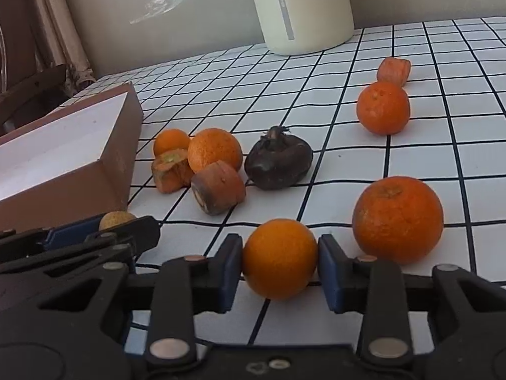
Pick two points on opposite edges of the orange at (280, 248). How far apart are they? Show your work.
Real span ≈ 3.0 cm
Endpoints: (280, 218), (280, 300)
Span in the image = 300 - 218 = 82 px
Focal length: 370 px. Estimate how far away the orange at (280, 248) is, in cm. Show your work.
Depth = focal length × real span / span in the image = 370 × 3.0 / 82 = 13.5 cm
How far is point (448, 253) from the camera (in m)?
0.158
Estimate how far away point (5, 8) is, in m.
0.593
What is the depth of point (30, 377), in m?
0.041
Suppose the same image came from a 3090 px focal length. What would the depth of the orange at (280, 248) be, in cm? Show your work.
Depth = focal length × real span / span in the image = 3090 × 3.0 / 82 = 113.0 cm
